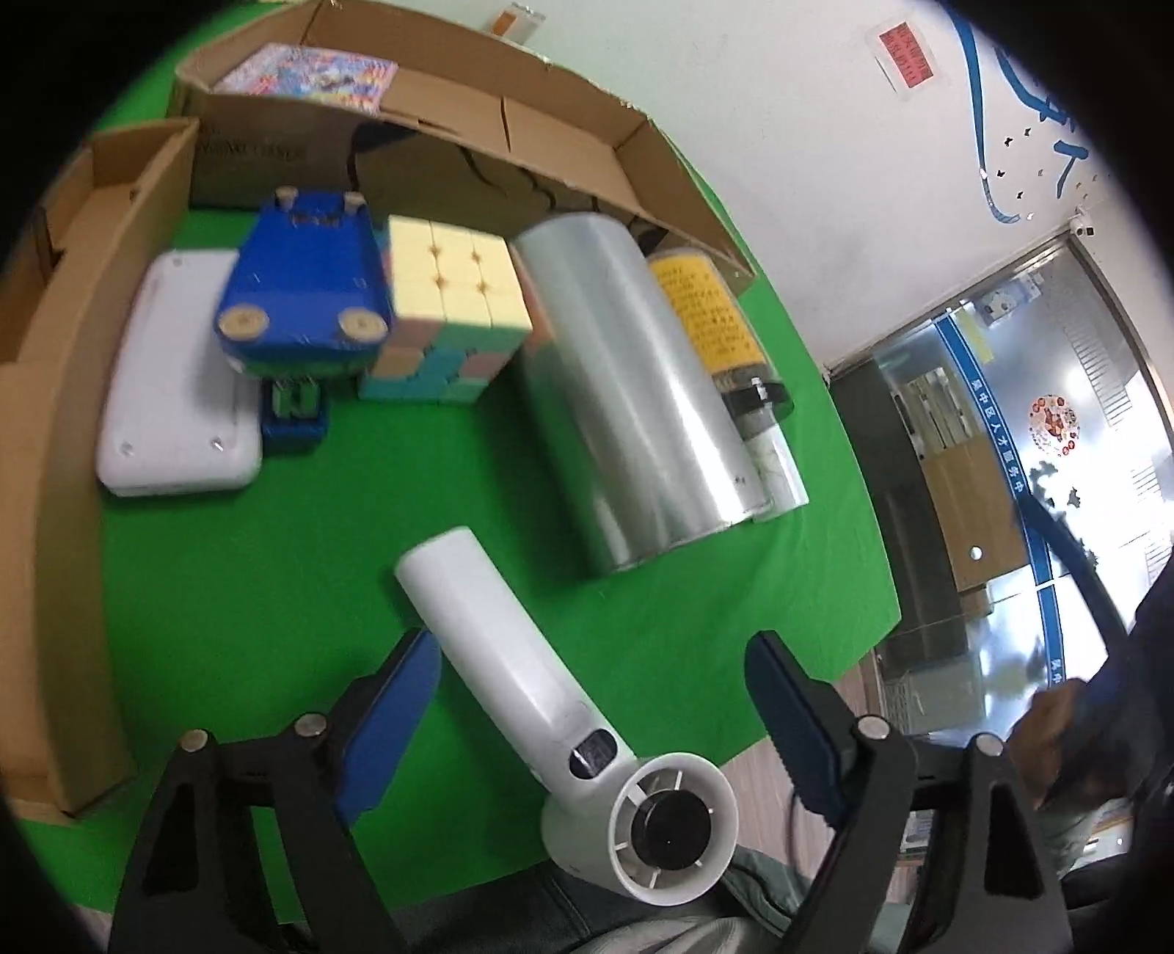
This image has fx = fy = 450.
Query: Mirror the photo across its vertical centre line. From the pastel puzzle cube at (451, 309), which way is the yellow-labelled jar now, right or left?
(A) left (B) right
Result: A
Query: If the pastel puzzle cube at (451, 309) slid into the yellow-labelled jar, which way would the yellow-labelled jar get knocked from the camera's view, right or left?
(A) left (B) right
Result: B
